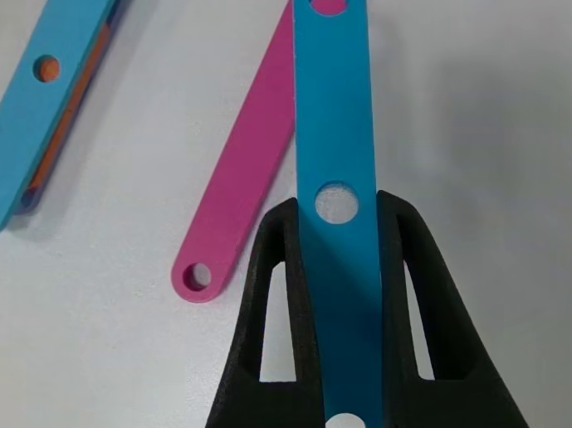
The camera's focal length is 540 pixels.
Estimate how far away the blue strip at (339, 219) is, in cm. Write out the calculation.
Real span ~ 1.7 cm
Edge pixels: (300, 222), (376, 218)
Apparent span = sqrt((376 - 300)**2 + (222 - 218)**2) = 76 px
Distance from the camera = focal length * real span / apparent span = 540 * 1.7 / 76 = 12.1 cm
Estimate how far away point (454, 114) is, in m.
0.175
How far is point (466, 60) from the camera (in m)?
0.176
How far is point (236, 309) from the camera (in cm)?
17.7
